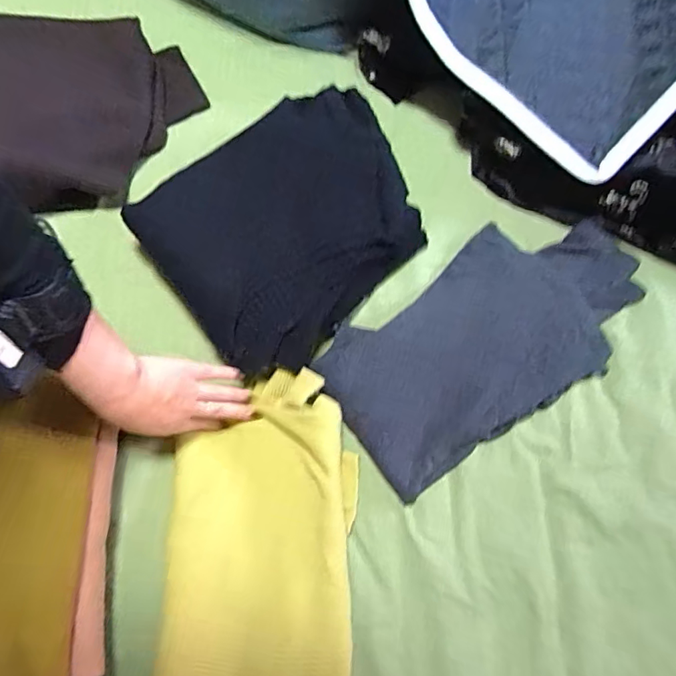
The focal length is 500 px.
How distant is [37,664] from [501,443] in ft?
1.476

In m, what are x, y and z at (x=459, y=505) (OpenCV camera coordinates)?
(0.124, 0.170, 0.513)

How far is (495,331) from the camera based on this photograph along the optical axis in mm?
532

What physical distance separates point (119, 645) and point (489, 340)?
18.28 inches

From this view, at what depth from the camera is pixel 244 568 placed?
0.459m

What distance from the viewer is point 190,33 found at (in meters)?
0.724

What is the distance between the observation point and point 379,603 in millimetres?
489

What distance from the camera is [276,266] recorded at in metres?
0.531

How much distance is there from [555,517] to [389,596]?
181 mm

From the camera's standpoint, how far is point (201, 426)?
52.5 cm

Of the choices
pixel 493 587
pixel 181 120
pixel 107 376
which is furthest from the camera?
pixel 181 120

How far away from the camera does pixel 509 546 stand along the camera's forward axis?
49.4 cm

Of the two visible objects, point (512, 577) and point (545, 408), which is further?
point (545, 408)

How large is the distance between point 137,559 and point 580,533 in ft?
1.448

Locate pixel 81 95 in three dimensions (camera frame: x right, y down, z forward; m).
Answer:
(-0.314, -0.297, 0.617)

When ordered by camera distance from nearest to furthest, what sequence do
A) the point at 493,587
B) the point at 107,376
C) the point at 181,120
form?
the point at 107,376
the point at 493,587
the point at 181,120

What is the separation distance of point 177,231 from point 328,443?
285mm

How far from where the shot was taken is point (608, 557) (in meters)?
0.484

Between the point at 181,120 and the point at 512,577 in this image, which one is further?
the point at 181,120

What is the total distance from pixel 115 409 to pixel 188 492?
10.8 cm

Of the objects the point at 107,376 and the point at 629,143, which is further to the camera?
the point at 629,143

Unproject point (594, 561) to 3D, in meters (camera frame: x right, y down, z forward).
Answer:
(0.246, 0.214, 0.484)

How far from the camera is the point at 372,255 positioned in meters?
0.535
